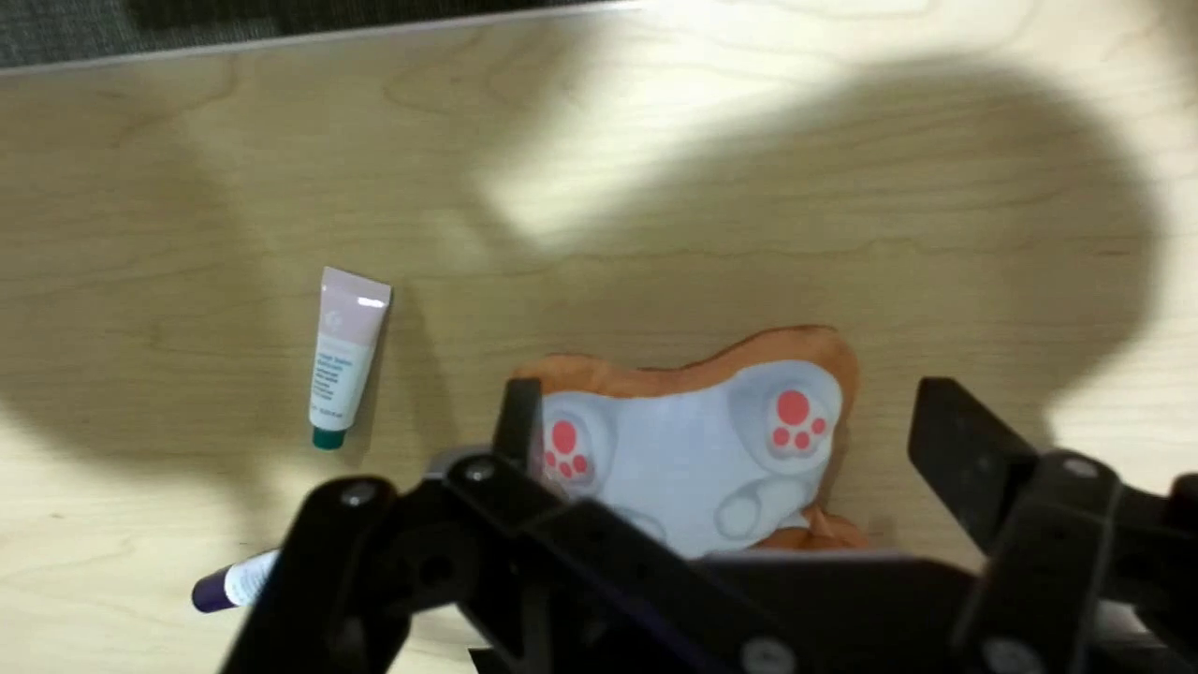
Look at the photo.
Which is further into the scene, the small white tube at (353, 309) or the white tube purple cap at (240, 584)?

the white tube purple cap

